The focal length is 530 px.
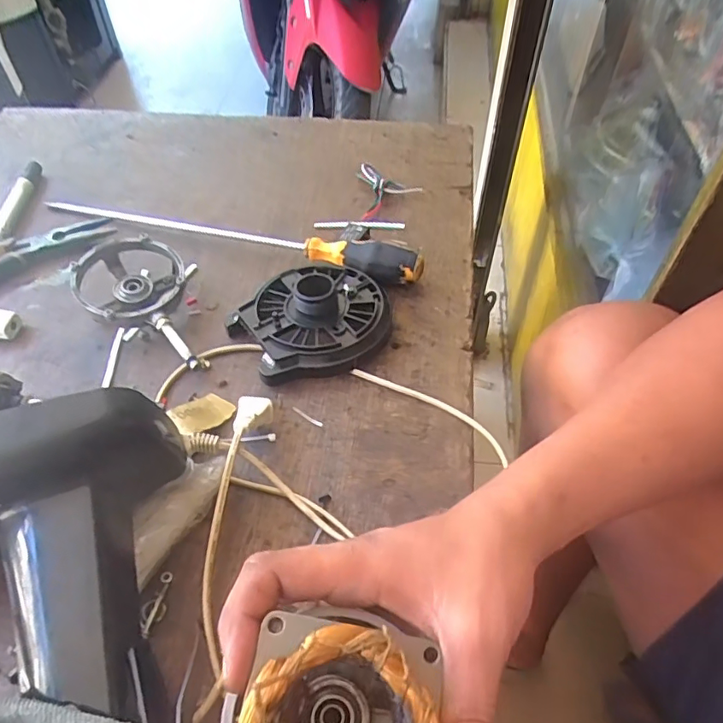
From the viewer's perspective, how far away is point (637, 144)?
2.394 ft

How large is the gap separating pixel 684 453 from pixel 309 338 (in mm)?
269

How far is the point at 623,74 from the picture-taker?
854 millimetres

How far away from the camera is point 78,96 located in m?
2.255

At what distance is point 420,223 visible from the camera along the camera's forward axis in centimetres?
55.6

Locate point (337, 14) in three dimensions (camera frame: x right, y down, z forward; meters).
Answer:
(-0.067, -0.902, 1.541)

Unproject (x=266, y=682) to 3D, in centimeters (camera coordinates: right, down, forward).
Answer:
(-3.4, 11.6, 17.6)

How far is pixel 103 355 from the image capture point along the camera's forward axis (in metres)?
0.438

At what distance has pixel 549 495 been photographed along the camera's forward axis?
251mm

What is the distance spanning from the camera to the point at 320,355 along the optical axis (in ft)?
1.346

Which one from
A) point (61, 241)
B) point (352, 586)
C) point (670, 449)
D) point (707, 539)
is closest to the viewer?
point (352, 586)

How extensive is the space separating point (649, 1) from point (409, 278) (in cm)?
34.2

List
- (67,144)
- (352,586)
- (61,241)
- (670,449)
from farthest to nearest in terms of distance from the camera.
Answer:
(67,144) > (61,241) > (670,449) > (352,586)

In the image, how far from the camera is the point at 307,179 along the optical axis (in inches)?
24.93

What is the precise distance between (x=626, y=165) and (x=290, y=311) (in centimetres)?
54.3

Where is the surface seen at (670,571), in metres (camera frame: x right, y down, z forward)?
(0.226, 0.155, 0.374)

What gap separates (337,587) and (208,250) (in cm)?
40.3

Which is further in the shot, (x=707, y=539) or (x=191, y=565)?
(x=707, y=539)

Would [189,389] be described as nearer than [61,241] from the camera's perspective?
Yes

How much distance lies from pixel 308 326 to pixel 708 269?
299 mm

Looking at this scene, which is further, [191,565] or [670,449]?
[191,565]

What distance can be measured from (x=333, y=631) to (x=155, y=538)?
0.541 ft

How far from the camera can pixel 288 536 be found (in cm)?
33.2
